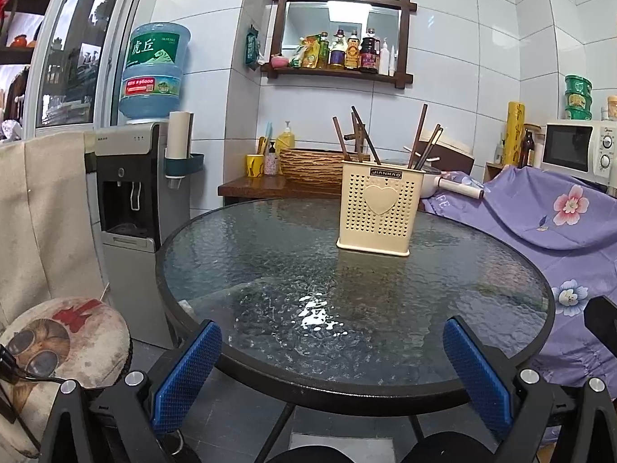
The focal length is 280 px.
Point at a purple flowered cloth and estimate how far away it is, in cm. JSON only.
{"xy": [550, 232], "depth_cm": 72.7}
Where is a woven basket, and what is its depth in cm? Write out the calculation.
Pixel: (320, 167)
Edge pixels: (309, 182), (312, 149)
Apparent size = √((312 - 309)² + (182 - 149)²) = 33 px
Physical size ≈ 12.7 cm
Distance from the camera = focal length × physical size / apparent size = 280 × 12.7 / 33 = 107.8 cm
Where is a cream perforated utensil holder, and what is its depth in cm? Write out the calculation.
Pixel: (379, 196)
Edge pixels: (373, 252), (384, 164)
Apparent size = √((384 - 373)² + (252 - 164)²) = 89 px
Physical size ≈ 15.7 cm
Distance from the camera = focal length × physical size / apparent size = 280 × 15.7 / 89 = 49.4 cm
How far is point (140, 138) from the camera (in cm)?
71.4
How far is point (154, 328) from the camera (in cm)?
98.3
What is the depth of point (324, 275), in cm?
40.2
